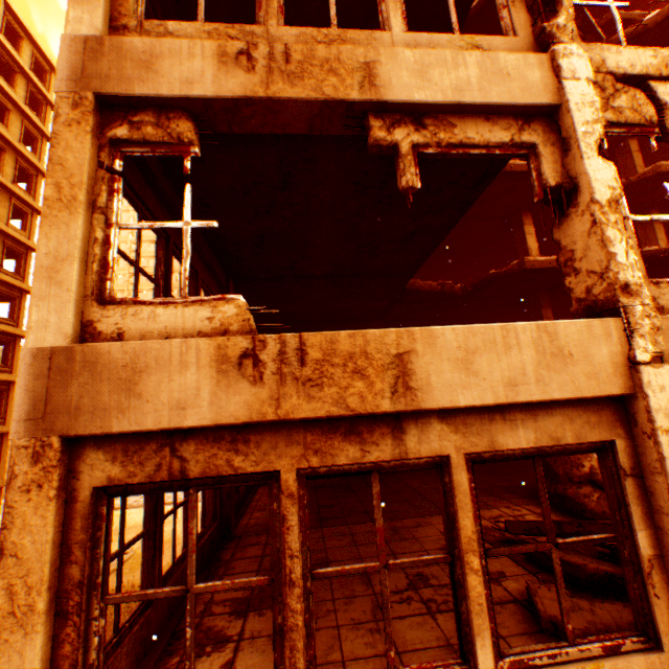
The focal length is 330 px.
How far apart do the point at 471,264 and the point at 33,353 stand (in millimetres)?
16591

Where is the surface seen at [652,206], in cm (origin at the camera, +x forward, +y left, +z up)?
(1211, -1152, 464)

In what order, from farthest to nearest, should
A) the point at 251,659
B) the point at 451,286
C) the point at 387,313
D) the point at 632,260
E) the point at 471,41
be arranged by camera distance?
the point at 387,313 > the point at 451,286 > the point at 471,41 > the point at 251,659 > the point at 632,260

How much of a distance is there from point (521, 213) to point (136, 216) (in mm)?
66344

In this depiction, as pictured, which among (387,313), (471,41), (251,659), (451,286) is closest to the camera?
(251,659)

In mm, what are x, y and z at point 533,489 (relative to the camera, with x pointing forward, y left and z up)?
(8680, -5167, -4028)

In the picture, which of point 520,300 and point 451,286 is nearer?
point 451,286

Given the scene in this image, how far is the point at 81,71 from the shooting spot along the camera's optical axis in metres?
3.08

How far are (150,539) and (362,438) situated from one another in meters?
3.04

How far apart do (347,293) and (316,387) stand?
7.27 metres

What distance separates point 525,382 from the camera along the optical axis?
2.82 meters

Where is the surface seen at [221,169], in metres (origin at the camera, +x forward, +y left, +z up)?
(4.47, 1.52, 2.20)

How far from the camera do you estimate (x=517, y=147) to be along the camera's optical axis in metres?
3.57

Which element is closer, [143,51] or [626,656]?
[626,656]

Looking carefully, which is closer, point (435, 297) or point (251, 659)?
point (251, 659)

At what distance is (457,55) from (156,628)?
7062mm

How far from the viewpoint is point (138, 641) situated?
11.0 feet

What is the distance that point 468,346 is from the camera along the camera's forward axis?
2846 millimetres

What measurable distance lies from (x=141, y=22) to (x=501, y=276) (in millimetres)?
9191

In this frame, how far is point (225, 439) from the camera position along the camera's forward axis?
262cm

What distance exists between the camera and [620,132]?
149 inches

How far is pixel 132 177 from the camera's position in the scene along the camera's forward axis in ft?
12.2

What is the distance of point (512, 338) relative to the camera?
2898 mm
